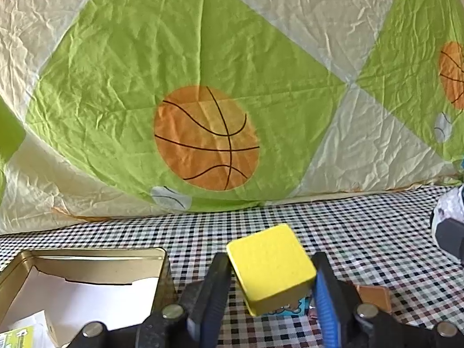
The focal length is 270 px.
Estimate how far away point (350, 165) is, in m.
0.46
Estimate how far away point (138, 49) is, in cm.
30.9
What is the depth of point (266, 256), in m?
0.11
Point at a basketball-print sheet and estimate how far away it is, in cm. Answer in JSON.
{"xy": [138, 51], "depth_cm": 31.0}
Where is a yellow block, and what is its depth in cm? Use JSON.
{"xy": [276, 273], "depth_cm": 10.2}
